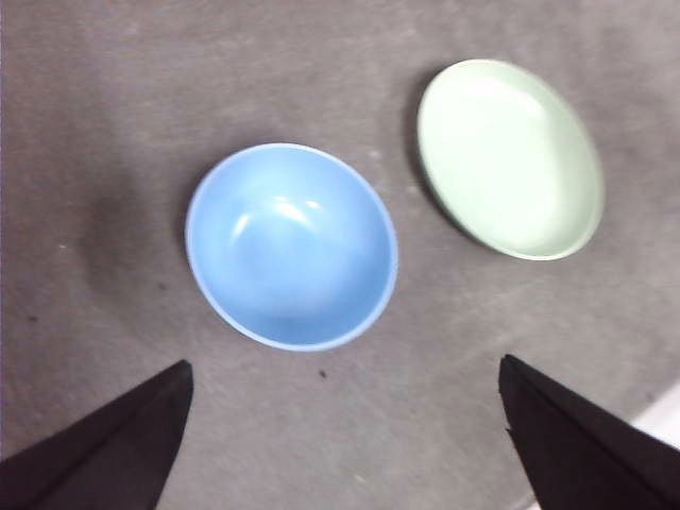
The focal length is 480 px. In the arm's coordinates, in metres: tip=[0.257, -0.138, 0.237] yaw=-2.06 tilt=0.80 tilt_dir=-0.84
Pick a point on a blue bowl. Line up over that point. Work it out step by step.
Blue bowl: at (292, 244)
Going straight down, the gripper lands at: (238, 420)
Gap right in the image ≈ 0.027 m
Gap up in the image ≈ 0.121 m
Image right, in the arm's axes = (cos(yaw), sin(yaw)) = (cos(-2.06), sin(-2.06)) = (-0.470, -0.883)
Image up, in the arm's axes = (-sin(yaw), cos(yaw)) = (0.883, -0.470)
Move = gap right · image right + gap up · image up = 0.027 · (-0.470, -0.883) + 0.121 · (0.883, -0.470) = (0.094, -0.081) m
New position = tip + move = (0.257, -0.138) + (0.094, -0.081) = (0.351, -0.219) m
Length of the move = √(0.094² + (-0.081)²) = 0.124 m
Lined up before the move (within 0.02 m)? 0.124 ≥ 0.02, so no
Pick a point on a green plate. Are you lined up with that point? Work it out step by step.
Green plate: at (510, 158)
Going straight down, the gripper lands at: (238, 420)
Gap right in the image ≈ 0.238 m
Gap up in the image ≈ 0.242 m
Image right, in the arm's axes = (cos(yaw), sin(yaw)) = (cos(-2.06), sin(-2.06)) = (-0.470, -0.883)
Image up, in the arm's axes = (-sin(yaw), cos(yaw)) = (0.883, -0.470)
Move = gap right · image right + gap up · image up = 0.238 · (-0.470, -0.883) + 0.242 · (0.883, -0.470) = (0.102, -0.324) m
New position = tip + move = (0.257, -0.138) + (0.102, -0.324) = (0.359, -0.462) m
Length of the move = √(0.102² + (-0.324)²) = 0.340 m
Lined up (within 0.02 m)? 0.340 ≥ 0.02, so no
